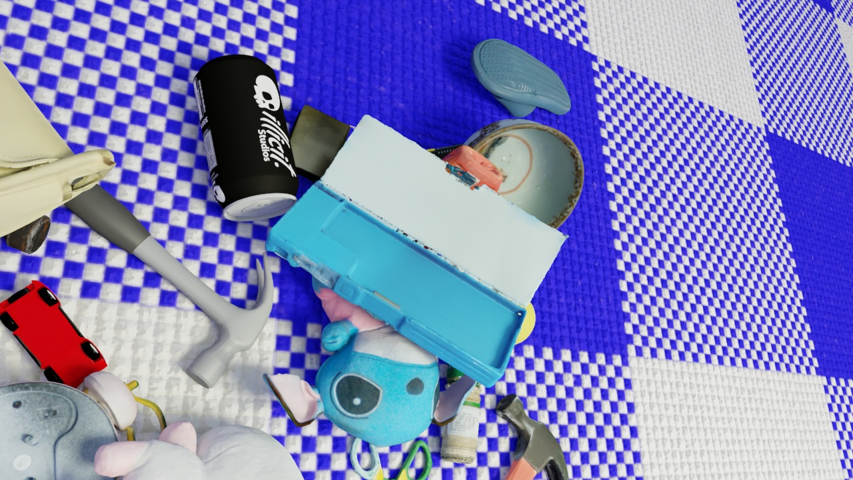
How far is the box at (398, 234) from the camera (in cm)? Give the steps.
Endpoints: (277, 221), (509, 362)
Actual span ≈ 26.4 cm
Span in pixels = sqrt((509 - 277)^2 + (362 - 221)^2) = 271 px
Focal length ≈ 610 px
Depth = focal length * actual span / span in pixels = 610 * 26.4 / 271 = 59.4 cm
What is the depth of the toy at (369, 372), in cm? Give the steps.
Endpoints: (313, 284), (474, 386)
Actual span ≈ 18.5 cm
Span in pixels = sqrt((474 - 313)^2 + (386 - 284)^2) = 191 px
Depth = focal length * actual span / span in pixels = 610 * 18.5 / 191 = 59.1 cm
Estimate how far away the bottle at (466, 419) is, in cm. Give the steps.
Endpoints: (463, 373), (454, 463)
Actual span ≈ 9.6 cm
Span in pixels = sqrt((463 - 454)^2 + (463 - 373)^2) = 90 px
Depth = focal length * actual span / span in pixels = 610 * 9.6 / 90 = 65.1 cm
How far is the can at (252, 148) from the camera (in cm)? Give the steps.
Endpoints: (230, 54), (265, 220)
Actual span ≈ 16.4 cm
Span in pixels = sqrt((265 - 230)^2 + (220 - 54)^2) = 170 px
Depth = focal length * actual span / span in pixels = 610 * 16.4 / 170 = 58.8 cm
